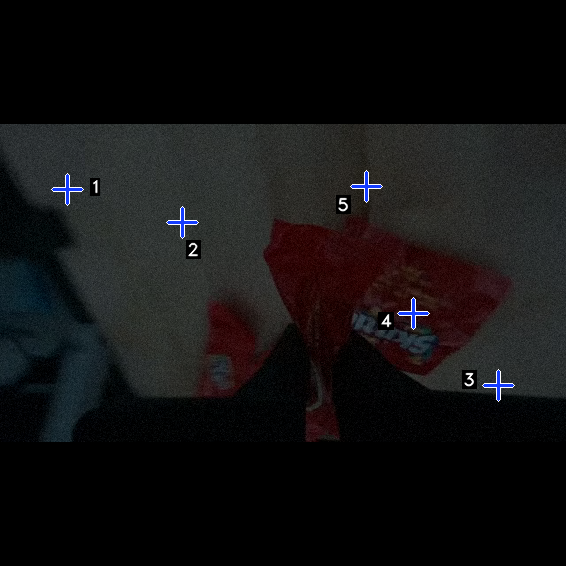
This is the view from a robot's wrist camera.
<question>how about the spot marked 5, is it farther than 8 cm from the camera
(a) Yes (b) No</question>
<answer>(a) Yes</answer>
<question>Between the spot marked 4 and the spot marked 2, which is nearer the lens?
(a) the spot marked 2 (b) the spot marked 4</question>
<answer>(b) the spot marked 4</answer>
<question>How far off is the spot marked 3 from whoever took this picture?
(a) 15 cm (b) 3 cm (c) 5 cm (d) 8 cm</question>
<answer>(a) 15 cm</answer>
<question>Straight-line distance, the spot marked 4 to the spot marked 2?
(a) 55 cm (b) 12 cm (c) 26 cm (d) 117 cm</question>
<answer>(b) 12 cm</answer>
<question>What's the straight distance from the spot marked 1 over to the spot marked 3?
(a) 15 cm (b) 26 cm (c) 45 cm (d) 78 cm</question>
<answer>(b) 26 cm</answer>
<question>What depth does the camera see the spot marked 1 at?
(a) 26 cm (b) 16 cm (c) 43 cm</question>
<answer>(b) 16 cm</answer>
